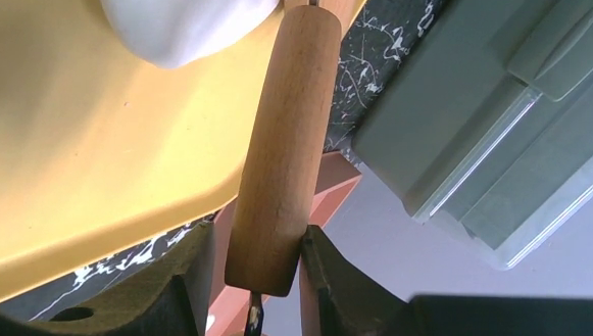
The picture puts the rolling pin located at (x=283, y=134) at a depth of 13.4 centimetres.
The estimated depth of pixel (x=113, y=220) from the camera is 21.4 centimetres.
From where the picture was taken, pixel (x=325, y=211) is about 53.6 centimetres away.
